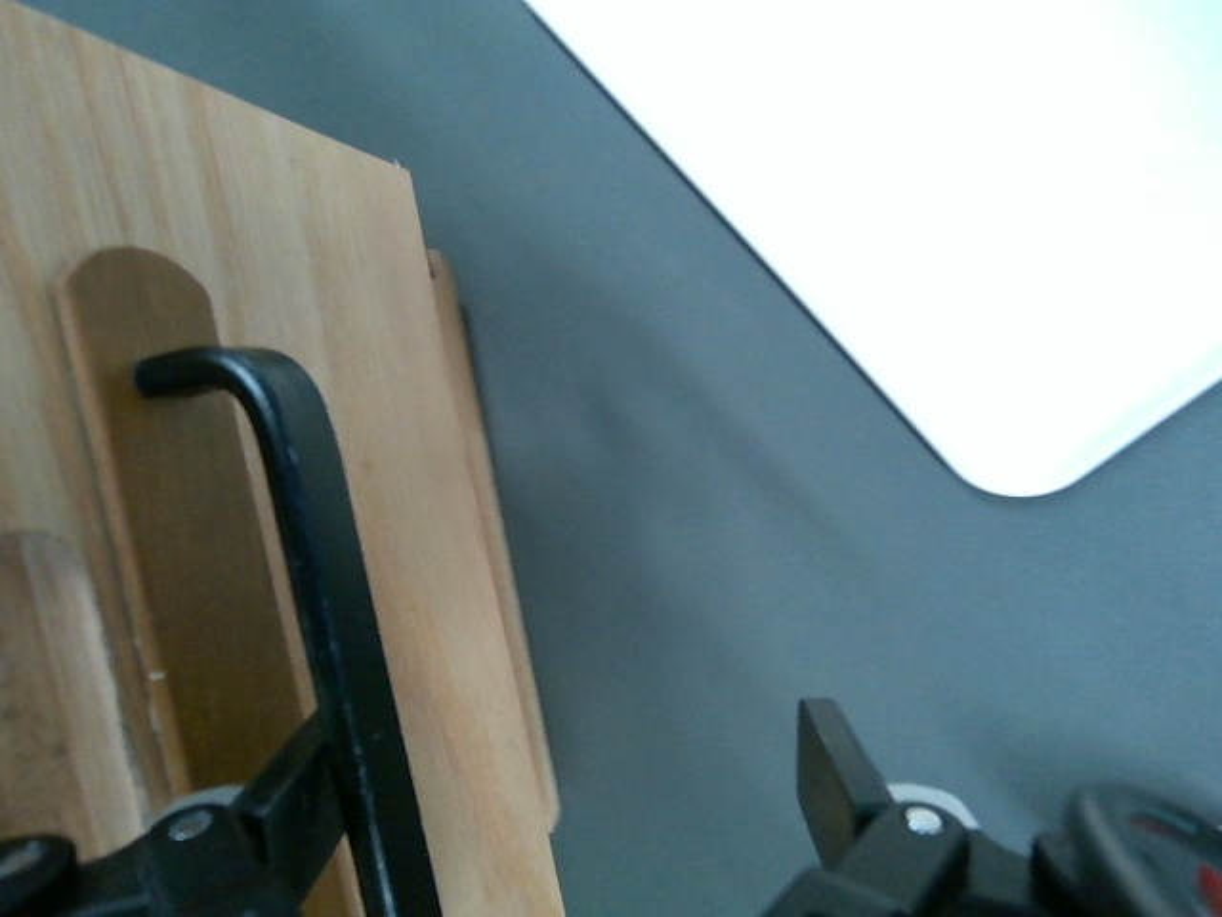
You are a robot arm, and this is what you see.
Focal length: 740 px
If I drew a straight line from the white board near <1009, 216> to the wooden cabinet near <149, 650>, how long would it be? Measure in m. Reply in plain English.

Around 0.343 meters, point to point.

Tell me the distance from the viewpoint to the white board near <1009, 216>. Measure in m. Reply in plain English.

I'd estimate 0.316 meters.

